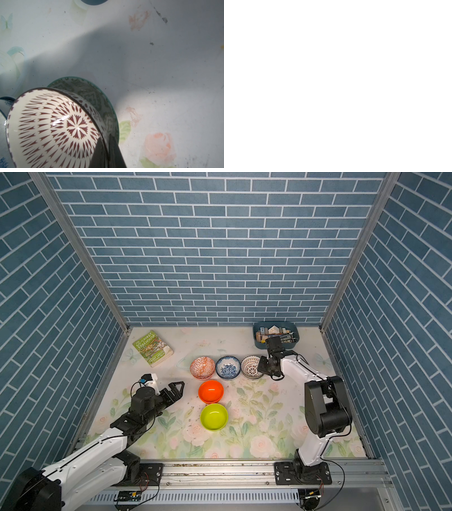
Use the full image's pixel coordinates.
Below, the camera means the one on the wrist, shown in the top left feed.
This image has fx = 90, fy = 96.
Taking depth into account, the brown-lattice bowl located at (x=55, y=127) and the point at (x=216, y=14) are 25 cm apart.
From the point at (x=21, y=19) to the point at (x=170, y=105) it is 33 cm.
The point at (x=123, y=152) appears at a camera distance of 16 cm.
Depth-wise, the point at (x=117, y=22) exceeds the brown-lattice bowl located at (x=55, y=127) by 3 cm.
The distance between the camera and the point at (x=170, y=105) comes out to 14 cm.
